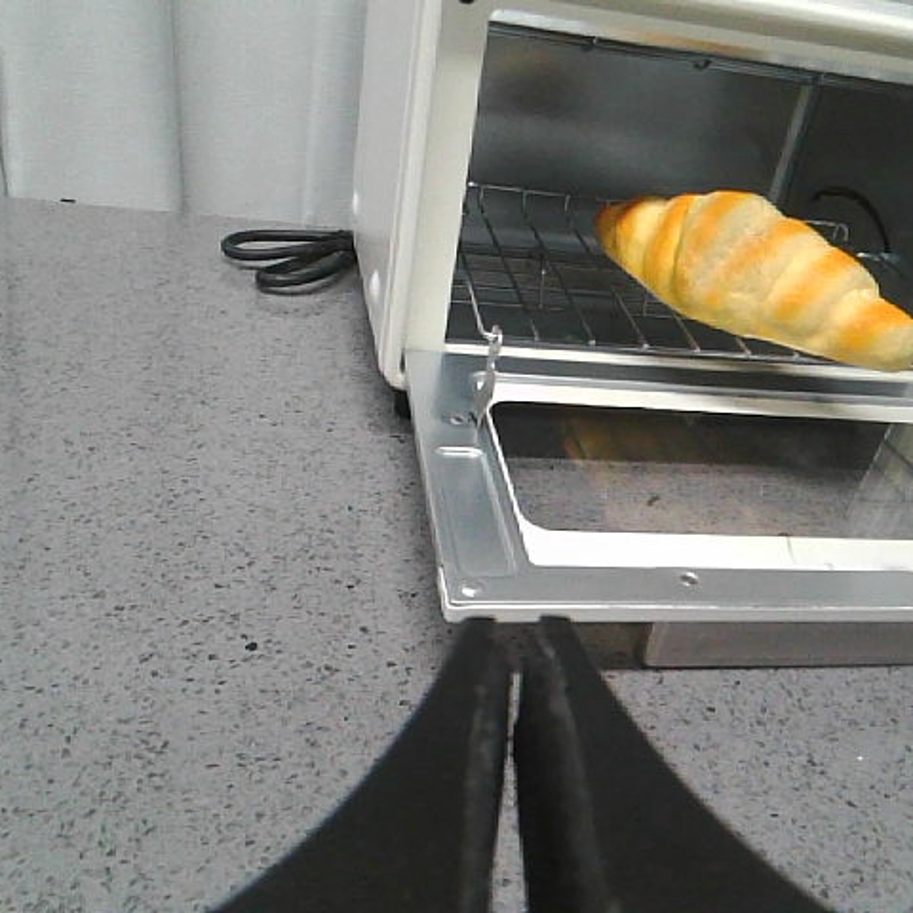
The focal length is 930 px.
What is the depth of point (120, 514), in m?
0.347
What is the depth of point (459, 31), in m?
0.343
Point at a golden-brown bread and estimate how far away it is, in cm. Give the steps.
Pixel: (750, 271)
Endpoints: (740, 335), (783, 215)
Apparent size = sqrt((783 - 740)^2 + (335 - 215)^2) = 127 px
Actual size ≈ 5.4 cm
Depth = focal length * actual size / apparent size = 930 * 5.4 / 127 = 39.5 cm
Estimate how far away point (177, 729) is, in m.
0.269
